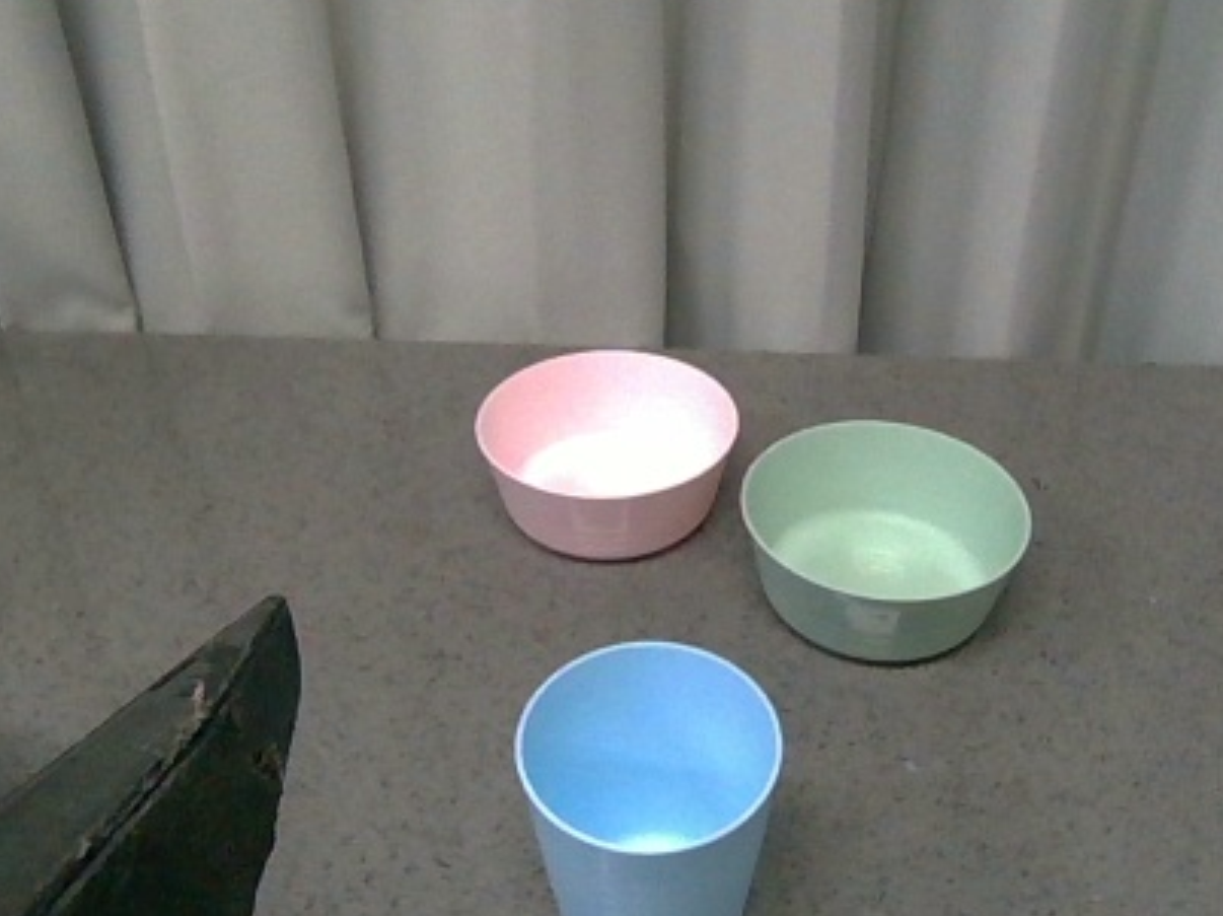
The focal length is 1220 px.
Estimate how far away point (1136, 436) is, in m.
0.628
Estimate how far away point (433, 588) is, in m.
0.523
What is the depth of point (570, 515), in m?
0.516
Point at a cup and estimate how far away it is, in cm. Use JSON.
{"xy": [652, 741], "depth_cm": 39.4}
